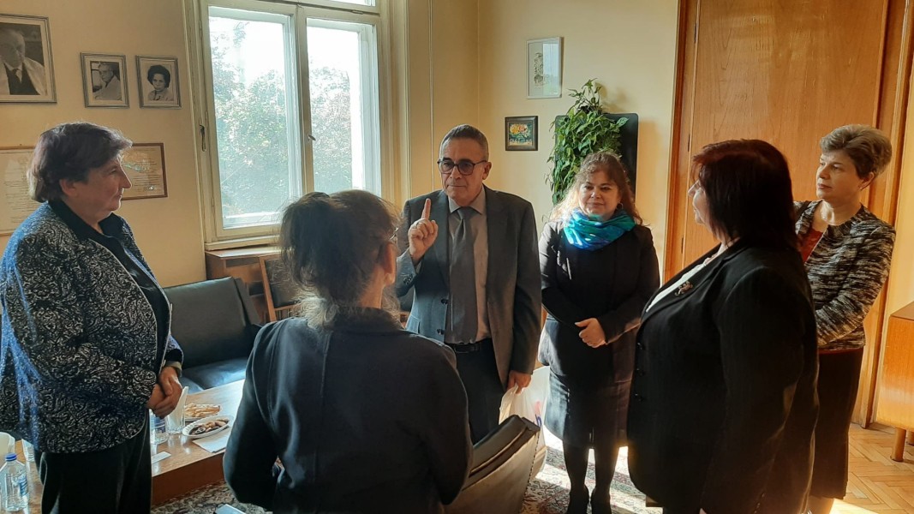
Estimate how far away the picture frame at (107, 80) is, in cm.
340.4
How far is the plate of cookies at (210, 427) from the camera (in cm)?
249.0
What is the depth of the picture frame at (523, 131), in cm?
467.6
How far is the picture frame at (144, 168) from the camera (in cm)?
359.2
